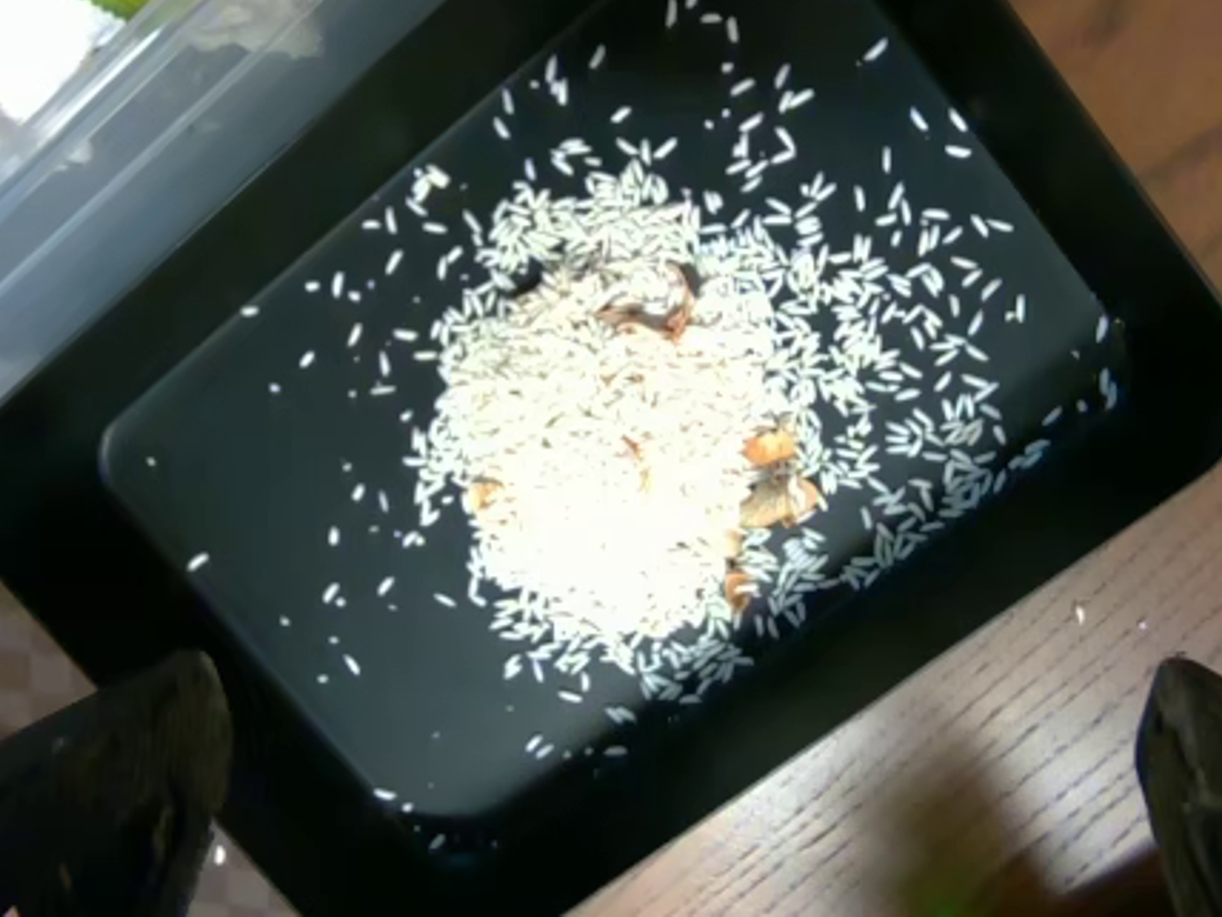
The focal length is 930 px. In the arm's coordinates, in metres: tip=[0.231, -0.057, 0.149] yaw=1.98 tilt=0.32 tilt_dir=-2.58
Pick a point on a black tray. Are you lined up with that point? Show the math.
Black tray: pixel (144, 461)
Spot straight below the gripper: (703, 463)
Offset right in the image: about -0.157 m
Offset up in the image: about -0.003 m
Image right, in the arm's axes = (cos(yaw), sin(yaw)) = (cos(1.98), sin(1.98)) = (-0.398, 0.917)
Image up, in the arm's axes = (-sin(yaw), cos(yaw)) = (-0.917, -0.398)
Move = offset right * image right + offset up * image up = -0.157 * (-0.398, 0.917) + (-0.003) * (-0.917, -0.398) = (0.065, -0.143) m
Goal = tip + move = (0.231, -0.057) + (0.065, -0.143) = (0.296, -0.200) m
Length of the move = sqrt(0.065^2 + (-0.143)^2) = 0.157 m
Lined up (within 0.02 m)? 0.157 >= 0.02, so no
